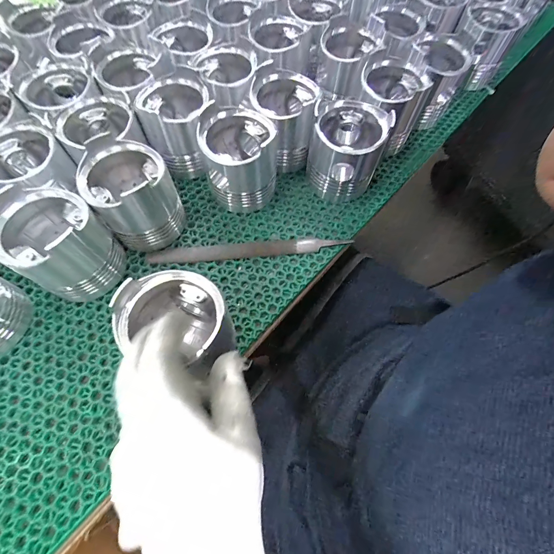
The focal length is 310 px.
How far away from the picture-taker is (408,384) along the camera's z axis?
0.246 meters

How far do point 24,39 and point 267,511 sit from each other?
27.70 inches

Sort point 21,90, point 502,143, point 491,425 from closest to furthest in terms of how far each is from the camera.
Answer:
point 491,425 → point 21,90 → point 502,143

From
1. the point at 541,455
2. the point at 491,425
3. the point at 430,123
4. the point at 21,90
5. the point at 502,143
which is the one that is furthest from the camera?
the point at 502,143

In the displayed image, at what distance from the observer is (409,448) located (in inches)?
7.80

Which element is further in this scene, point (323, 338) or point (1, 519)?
point (323, 338)

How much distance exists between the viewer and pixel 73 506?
0.830 ft

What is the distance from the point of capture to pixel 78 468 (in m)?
0.264

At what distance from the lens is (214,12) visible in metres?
0.434

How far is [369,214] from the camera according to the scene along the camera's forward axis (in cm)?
38.8

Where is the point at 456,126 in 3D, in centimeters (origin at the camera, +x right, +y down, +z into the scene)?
(27.0, -22.6, 45.9)

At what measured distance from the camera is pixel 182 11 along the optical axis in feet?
1.466

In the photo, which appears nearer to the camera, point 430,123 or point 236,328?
point 236,328

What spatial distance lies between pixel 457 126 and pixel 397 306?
0.286 meters

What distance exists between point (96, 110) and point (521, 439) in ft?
1.563

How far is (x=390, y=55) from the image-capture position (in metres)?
0.387

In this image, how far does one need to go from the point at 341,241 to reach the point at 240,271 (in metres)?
0.126

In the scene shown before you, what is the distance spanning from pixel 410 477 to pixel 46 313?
0.362 m

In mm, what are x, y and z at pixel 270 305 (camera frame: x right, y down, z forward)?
(-7, 31, 334)

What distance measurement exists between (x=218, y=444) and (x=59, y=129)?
34.3 centimetres

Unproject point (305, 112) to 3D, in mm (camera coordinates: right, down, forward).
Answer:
(33, -188, 349)

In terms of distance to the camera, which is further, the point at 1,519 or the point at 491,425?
the point at 1,519

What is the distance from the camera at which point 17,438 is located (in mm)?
274
